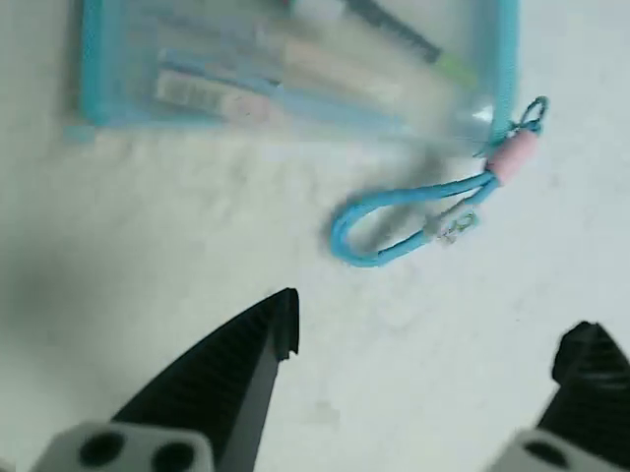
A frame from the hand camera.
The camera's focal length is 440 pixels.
From the look of it, the spot at <507, 334> is 28.7 cm from the camera.
Relative to the camera, the spot at <106, 320> sits at a depth of 26.3 cm.
The straight-line distance between the spot at <507, 334> and the spot at <46, 435> is 29.5 cm.
The range from the camera to the spot at <457, 190> is 25.6 cm.
The distance between the lens and the spot at <118, 107> is 23.9 cm.
The spot at <606, 170> lies at roughly 27.2 cm from the camera.
